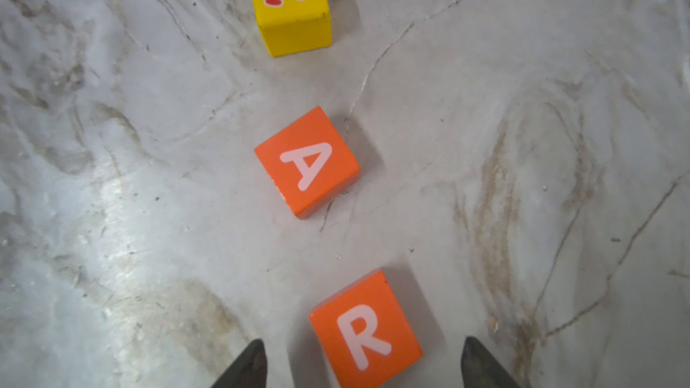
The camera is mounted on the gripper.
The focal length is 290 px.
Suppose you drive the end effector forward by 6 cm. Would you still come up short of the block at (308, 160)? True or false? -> false
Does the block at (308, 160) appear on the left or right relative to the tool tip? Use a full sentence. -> In this image, the block at (308, 160) sits on the gripper's left.
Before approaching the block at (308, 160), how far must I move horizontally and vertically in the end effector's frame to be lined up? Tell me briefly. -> It's 2.2 cm left and 5.0 cm up.
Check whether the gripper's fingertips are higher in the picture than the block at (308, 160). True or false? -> False.
